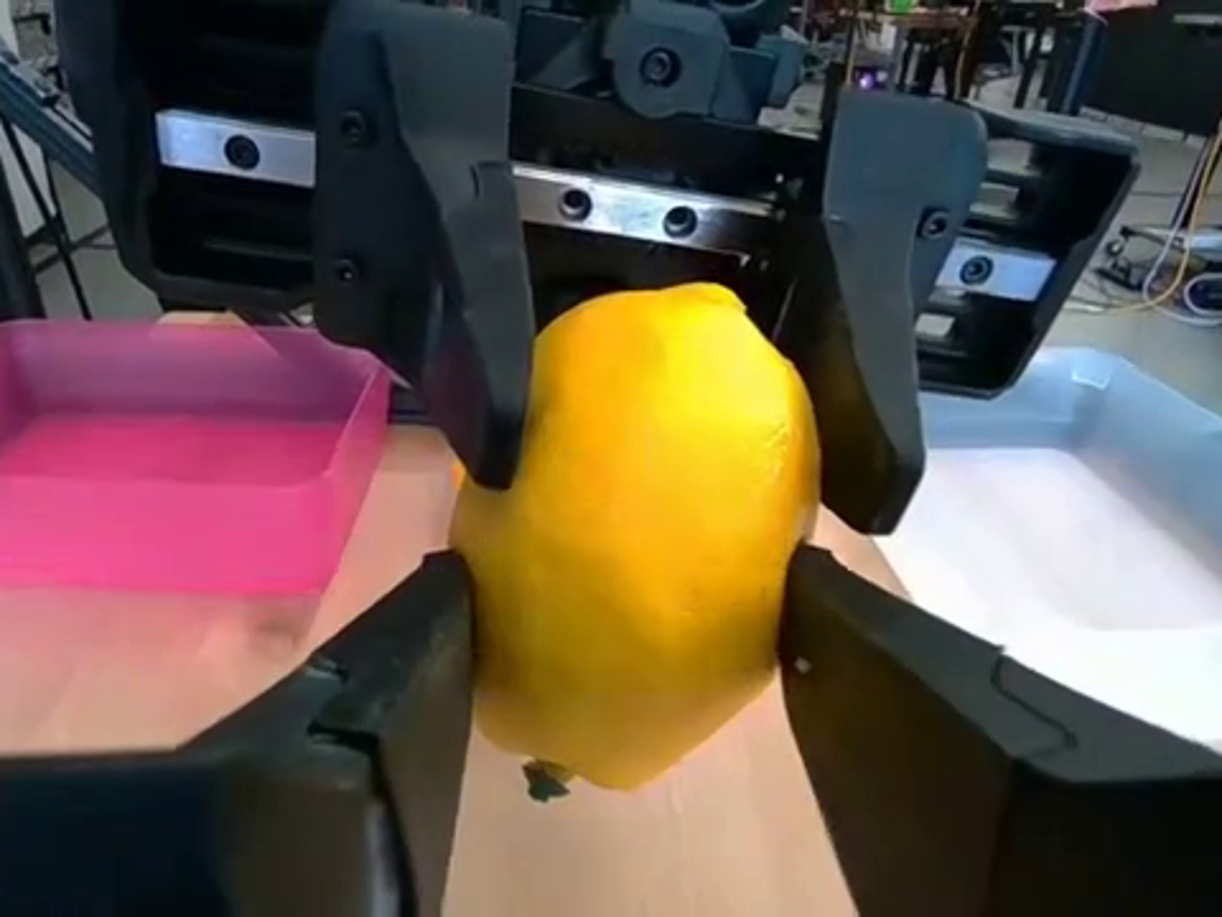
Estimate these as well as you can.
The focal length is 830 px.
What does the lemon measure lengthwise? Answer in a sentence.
It measures roughly 6.1 cm.
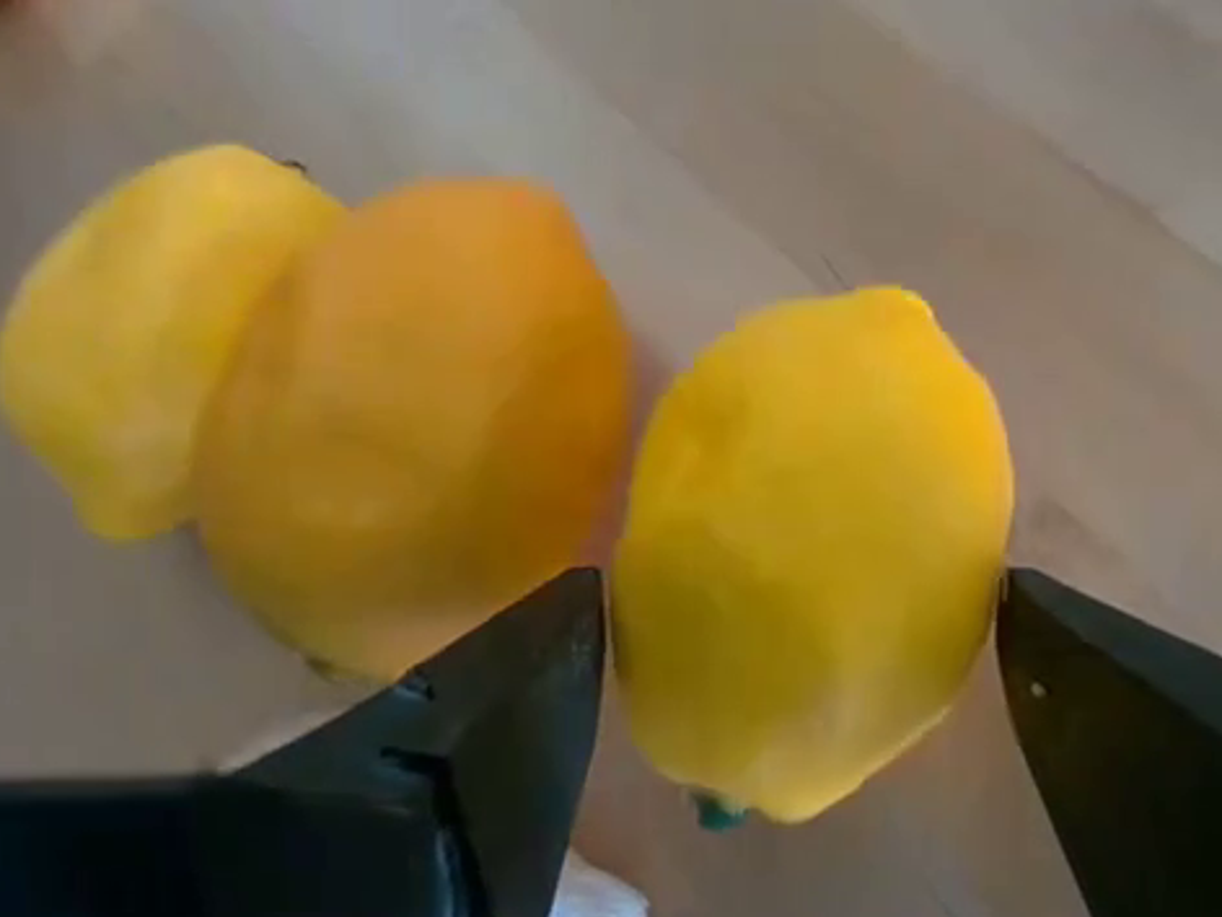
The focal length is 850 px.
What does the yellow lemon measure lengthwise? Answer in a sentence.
It measures roughly 6.7 cm.
